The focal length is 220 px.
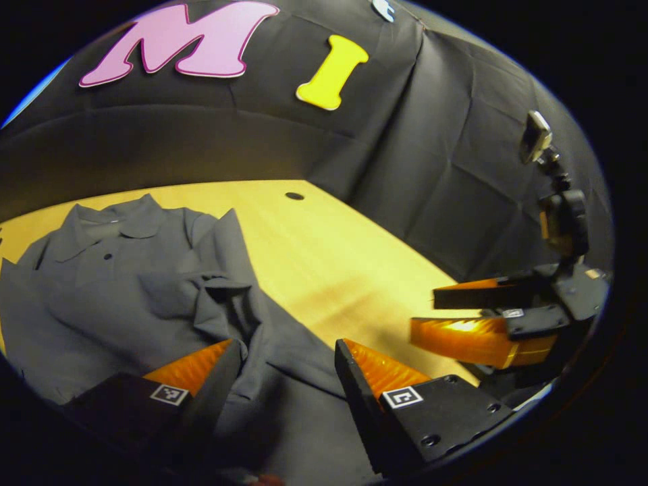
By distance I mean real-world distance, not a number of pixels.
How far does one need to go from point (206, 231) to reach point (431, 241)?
0.746 m

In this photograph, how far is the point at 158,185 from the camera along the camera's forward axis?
40.8 centimetres

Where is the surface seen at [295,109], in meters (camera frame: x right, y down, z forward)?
(-0.058, -0.403, 0.470)

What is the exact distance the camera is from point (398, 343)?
11.36 inches

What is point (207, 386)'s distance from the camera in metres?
0.066

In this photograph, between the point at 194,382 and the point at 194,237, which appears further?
the point at 194,237

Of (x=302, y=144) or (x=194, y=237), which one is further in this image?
(x=302, y=144)

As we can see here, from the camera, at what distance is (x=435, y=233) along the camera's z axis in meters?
0.730

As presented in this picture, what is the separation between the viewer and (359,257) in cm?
45.3

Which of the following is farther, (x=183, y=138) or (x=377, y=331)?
(x=183, y=138)

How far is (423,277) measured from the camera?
1.577ft

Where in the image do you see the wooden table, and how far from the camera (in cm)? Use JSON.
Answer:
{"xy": [331, 256], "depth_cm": 42.0}

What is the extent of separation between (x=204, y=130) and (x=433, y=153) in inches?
25.99

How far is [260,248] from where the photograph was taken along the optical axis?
1.199 feet

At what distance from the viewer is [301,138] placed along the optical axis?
565mm

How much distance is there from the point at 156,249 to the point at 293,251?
0.236 metres

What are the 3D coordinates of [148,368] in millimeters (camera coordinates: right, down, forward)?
(-156, 136, 117)

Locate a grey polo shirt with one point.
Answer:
(129, 291)

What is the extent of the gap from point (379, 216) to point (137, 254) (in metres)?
0.725
